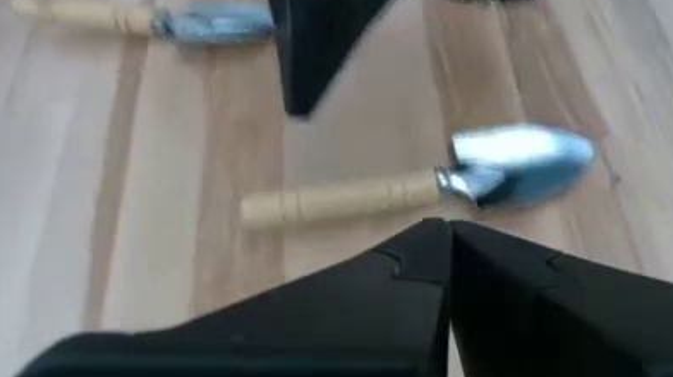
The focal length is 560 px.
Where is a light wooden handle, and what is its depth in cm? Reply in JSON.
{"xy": [316, 204], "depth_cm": 28.0}
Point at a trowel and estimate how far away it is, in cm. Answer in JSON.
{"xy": [519, 161], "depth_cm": 27.8}
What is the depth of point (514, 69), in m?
0.311
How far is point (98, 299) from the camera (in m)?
0.272
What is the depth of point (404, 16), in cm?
34.1
